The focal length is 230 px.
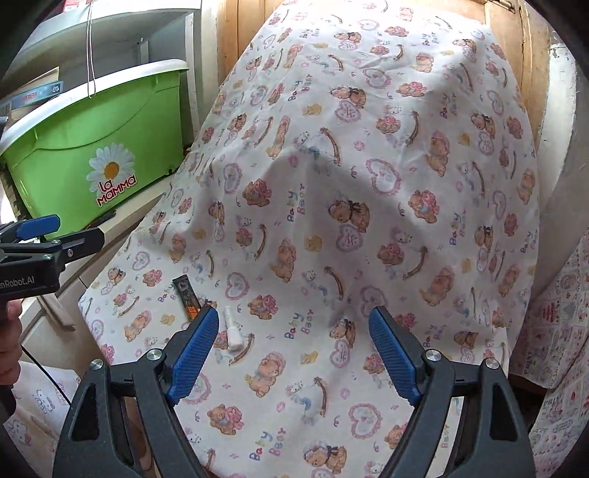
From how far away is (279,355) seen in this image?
0.207 meters

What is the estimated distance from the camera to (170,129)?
404mm

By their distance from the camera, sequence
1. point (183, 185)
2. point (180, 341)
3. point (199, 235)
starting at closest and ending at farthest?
point (180, 341), point (199, 235), point (183, 185)

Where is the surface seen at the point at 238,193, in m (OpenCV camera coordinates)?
(-0.061, -0.059, 0.236)

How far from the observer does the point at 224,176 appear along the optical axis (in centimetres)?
24.9

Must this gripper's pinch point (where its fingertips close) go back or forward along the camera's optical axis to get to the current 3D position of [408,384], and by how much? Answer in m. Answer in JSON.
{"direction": "back", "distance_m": 0.070}

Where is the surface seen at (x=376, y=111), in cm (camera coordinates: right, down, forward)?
(8.1, -13.5, 18.3)

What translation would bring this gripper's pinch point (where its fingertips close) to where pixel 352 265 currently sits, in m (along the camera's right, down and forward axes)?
(0.055, -0.019, 0.084)

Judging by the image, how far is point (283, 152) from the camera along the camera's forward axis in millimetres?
197

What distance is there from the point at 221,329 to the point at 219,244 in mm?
109

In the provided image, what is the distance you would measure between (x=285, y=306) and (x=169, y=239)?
19.1cm

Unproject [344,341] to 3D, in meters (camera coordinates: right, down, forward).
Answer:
(0.049, 0.093, 0.206)

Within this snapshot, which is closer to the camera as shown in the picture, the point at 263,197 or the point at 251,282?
the point at 263,197

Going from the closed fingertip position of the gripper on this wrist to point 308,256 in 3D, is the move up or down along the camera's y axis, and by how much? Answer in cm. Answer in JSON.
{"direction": "up", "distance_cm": 2.8}

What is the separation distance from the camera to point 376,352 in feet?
0.681

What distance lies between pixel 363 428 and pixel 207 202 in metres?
0.308

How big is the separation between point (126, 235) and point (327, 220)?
1.340ft

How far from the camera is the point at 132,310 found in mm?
229

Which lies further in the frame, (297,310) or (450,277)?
(297,310)

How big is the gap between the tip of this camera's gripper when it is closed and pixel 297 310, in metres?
0.117

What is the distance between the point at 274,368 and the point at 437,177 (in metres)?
0.238

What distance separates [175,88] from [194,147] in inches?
7.16

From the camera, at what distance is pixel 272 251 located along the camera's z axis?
247 millimetres

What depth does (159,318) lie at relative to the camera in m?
0.227

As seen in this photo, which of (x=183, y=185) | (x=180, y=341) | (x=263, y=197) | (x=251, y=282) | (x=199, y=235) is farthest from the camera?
(x=183, y=185)

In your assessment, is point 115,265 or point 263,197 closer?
point 263,197

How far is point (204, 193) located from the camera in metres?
0.268
